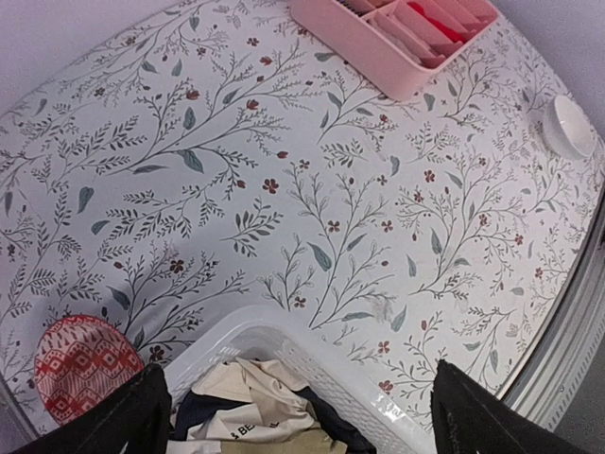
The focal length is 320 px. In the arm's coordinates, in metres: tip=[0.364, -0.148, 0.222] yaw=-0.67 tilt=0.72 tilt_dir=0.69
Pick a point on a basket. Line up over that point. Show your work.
Basket: pixel (261, 333)
Where the gripper would land: (268, 341)
Error right in the picture ≈ -0.005 m
Error up in the picture ≈ 0.006 m
Picture right, in the arm's axes = (cos(yaw), sin(yaw)) = (cos(-0.67), sin(-0.67)) = (0.784, -0.621)
Picture up, in the arm's axes = (-sin(yaw), cos(yaw)) = (0.621, 0.784)
Move = error right × picture right + error up × picture up = -0.005 × (0.784, -0.621) + 0.006 × (0.621, 0.784) = (0.000, 0.008) m
Target = tip + move = (0.364, -0.148) + (0.000, 0.008) = (0.364, -0.140) m
Distance to move = √(0.000² + 0.008²) = 0.008 m
Lined up before moving (within 0.02 m)? 0.008 < 0.02, so yes
